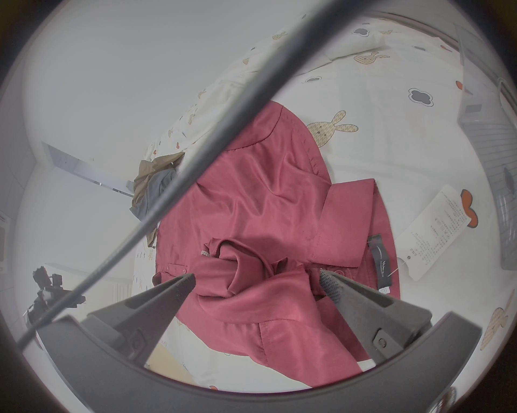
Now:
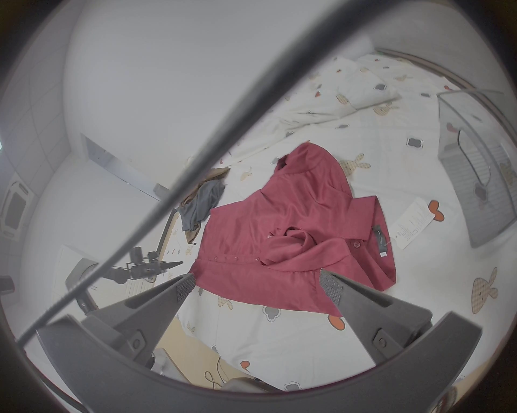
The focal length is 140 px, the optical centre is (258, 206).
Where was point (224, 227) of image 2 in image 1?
[173, 229]
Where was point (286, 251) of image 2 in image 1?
[212, 291]
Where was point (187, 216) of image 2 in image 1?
[140, 216]
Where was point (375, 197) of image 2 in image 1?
[372, 181]
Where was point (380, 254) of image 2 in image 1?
[379, 290]
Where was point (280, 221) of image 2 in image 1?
[224, 223]
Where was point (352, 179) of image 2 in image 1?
[330, 151]
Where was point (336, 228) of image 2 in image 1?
[302, 241]
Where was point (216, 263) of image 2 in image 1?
[168, 274]
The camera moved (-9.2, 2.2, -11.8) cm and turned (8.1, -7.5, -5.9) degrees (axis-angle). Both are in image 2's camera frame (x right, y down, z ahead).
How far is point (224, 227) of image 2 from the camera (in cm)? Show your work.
Match in image 1: (173, 229)
Lens distortion: too large to triangulate
Estimated depth ≈ 53.1 cm
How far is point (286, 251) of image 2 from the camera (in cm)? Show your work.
Match in image 1: (212, 291)
Lens distortion: too large to triangulate
Estimated depth ≈ 23.9 cm
